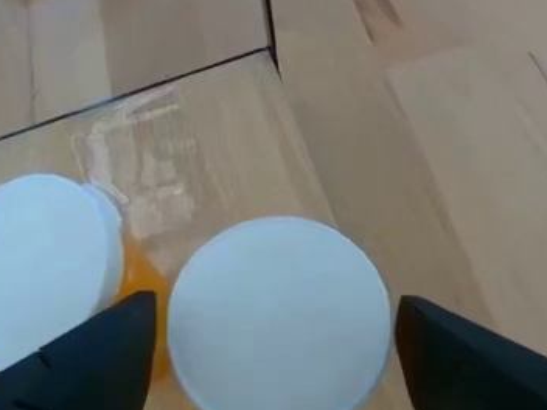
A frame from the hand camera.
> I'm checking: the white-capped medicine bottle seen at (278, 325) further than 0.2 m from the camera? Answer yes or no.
no
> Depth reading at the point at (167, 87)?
0.213 m
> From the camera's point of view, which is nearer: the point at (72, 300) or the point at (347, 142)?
the point at (72, 300)
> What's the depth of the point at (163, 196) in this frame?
0.191 m
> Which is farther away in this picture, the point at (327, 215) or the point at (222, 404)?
the point at (327, 215)
